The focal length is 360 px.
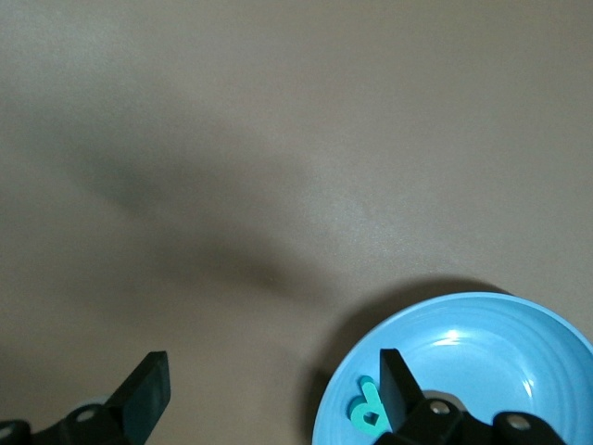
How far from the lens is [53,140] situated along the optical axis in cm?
21.7

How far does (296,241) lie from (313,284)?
1.18 inches

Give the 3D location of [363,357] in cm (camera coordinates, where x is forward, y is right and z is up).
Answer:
(22.8, 4.1, -8.5)

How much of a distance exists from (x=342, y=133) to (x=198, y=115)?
9.0 centimetres

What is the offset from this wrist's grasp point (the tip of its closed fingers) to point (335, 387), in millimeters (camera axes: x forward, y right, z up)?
(58, 34, -42)

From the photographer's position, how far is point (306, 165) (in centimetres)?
22.7

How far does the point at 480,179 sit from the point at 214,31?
0.19 metres

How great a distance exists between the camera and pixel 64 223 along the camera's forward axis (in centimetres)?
22.2

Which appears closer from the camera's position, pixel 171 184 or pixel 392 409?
pixel 392 409

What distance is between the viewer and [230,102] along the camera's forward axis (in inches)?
8.72

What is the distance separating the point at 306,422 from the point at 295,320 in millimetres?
71

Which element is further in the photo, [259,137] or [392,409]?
[259,137]

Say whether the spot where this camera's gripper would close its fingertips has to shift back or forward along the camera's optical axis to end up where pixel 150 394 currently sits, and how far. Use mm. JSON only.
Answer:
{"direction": "back", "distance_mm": 34}

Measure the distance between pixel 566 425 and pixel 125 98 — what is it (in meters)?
0.36

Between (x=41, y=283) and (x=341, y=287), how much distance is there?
0.624 feet

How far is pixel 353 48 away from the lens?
0.22m

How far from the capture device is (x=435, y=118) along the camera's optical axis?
229 mm

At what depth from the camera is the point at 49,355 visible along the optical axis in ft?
0.75

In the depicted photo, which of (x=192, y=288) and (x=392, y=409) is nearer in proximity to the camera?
(x=392, y=409)

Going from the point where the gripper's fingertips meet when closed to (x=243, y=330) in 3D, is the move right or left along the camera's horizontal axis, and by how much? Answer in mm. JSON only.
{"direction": "left", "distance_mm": 25}

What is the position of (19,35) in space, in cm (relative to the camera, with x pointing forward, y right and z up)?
(21.2, -16.6, 11.2)

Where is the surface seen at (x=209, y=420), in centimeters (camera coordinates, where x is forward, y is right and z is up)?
(23.7, -5.9, -13.1)

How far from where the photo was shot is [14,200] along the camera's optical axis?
21.9cm

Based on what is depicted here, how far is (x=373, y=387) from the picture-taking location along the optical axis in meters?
0.23

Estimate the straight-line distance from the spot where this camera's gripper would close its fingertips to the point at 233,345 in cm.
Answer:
7.9
